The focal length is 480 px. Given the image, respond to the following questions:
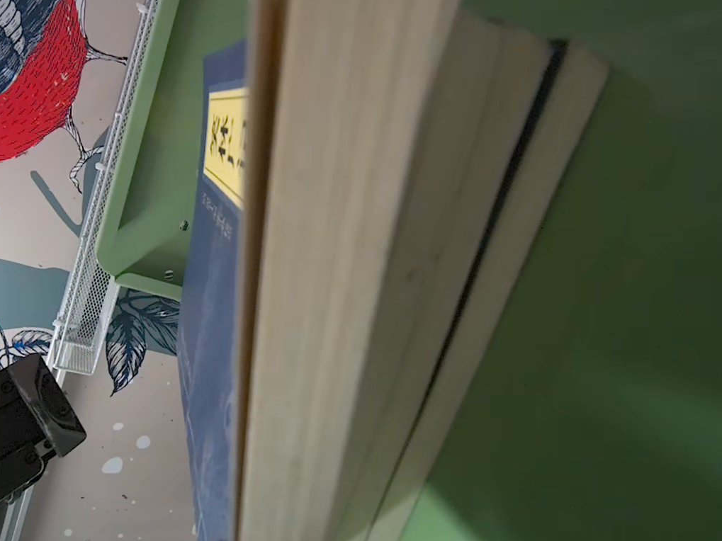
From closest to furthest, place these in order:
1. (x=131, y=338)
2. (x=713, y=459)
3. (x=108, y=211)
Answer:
(x=713, y=459), (x=108, y=211), (x=131, y=338)

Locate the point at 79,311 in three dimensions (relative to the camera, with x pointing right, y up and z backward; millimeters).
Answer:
(-394, -54, -603)

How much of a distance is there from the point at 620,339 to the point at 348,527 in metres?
0.071

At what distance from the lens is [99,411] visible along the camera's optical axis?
26.68 inches

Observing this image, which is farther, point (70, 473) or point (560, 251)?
point (70, 473)

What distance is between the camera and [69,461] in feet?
2.207

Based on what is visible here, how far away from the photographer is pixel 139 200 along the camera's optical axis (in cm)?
24.8

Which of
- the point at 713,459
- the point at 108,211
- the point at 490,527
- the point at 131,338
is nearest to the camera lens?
the point at 713,459

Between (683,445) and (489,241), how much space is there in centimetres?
4.7

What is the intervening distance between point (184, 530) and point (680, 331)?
908 mm

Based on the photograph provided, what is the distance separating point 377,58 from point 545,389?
3.20 inches

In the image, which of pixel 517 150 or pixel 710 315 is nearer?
pixel 710 315

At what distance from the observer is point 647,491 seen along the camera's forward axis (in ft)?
0.295

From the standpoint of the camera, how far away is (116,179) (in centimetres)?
23.4

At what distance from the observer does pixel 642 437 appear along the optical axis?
0.305 ft

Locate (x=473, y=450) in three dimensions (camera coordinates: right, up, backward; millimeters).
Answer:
(25, -39, -118)

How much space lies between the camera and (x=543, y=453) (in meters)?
0.105

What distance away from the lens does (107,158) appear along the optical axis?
591 millimetres

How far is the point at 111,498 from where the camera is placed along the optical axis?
72.1 centimetres

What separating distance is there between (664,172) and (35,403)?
295mm

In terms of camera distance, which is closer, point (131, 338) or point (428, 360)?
point (428, 360)

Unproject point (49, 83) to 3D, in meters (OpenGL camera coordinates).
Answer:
(-0.399, 0.227, -0.553)
